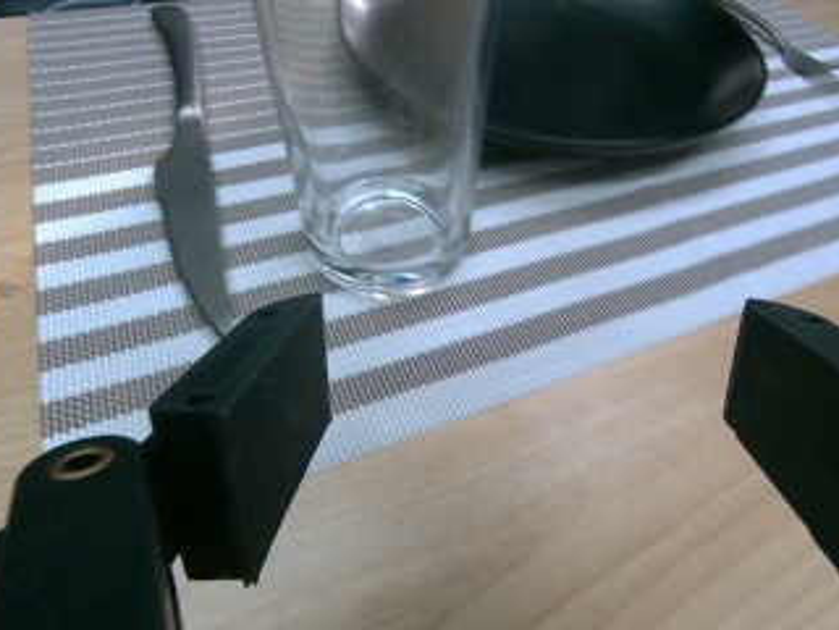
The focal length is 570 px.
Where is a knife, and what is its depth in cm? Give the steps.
Pixel: (184, 171)
Endpoints: (156, 174), (211, 166)
Span in pixels = √((211 - 156)² + (174 - 166)²) = 56 px
True span ≈ 2.0 cm
Distance = focal length · true span / span in pixels = 570 · 2.0 / 56 = 20.4 cm
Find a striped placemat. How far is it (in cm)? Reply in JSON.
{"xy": [625, 250], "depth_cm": 21.9}
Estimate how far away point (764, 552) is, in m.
0.150
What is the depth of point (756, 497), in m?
0.159
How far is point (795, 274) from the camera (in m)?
0.220
